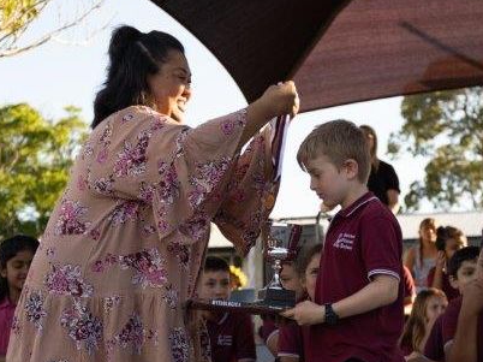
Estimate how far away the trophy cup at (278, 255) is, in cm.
384.0
